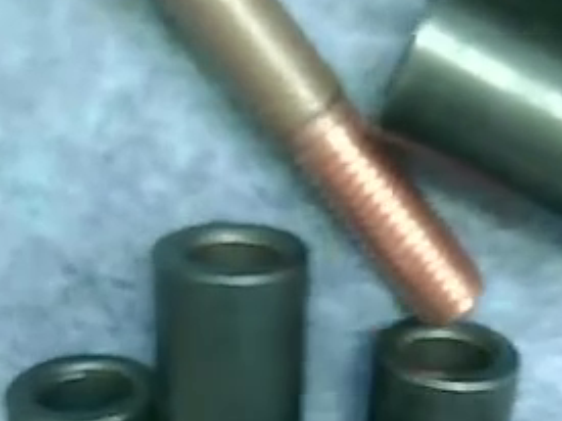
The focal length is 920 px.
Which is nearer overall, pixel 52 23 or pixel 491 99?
pixel 491 99

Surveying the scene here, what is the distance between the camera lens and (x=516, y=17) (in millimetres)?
90

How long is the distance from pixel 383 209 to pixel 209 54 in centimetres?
2.4

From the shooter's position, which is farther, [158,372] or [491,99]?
[158,372]

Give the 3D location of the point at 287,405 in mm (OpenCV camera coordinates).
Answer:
(1, 23, 107)

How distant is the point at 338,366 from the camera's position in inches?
4.66

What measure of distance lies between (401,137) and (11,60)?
4.6 cm

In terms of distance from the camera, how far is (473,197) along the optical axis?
4.24 inches

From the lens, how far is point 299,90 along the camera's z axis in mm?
100

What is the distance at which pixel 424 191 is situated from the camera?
0.356 ft

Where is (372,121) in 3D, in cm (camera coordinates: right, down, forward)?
(1.0, -1.0, 10.7)

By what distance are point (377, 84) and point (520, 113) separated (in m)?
0.021

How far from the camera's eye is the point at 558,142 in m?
0.089

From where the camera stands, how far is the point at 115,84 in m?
0.112

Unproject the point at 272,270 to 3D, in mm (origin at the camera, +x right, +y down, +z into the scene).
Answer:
(-1, 7, 102)

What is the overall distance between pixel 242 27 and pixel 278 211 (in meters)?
0.024

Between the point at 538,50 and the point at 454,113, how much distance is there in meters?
0.010

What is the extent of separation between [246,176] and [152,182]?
1.1 cm

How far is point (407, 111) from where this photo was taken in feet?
0.299

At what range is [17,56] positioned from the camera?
113 millimetres
